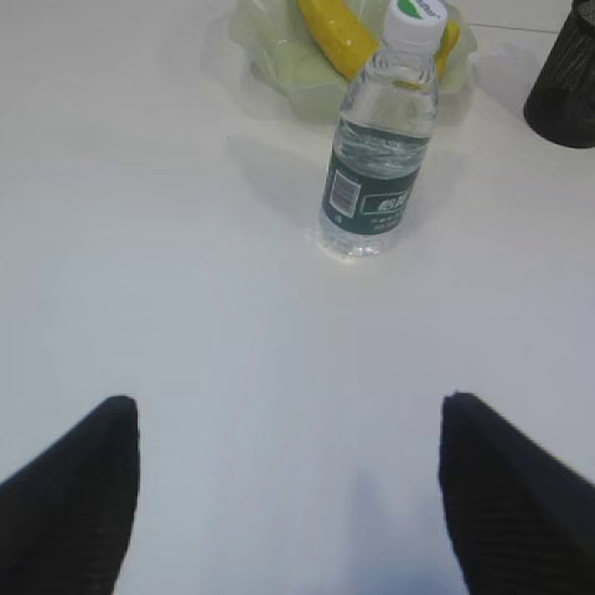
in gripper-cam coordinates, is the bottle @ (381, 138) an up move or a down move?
up

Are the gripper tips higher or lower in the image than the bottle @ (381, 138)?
Lower

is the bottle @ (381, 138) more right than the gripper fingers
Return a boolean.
True

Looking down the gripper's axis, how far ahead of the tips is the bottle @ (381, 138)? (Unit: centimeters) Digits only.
27.0

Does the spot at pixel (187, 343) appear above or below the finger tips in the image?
Above

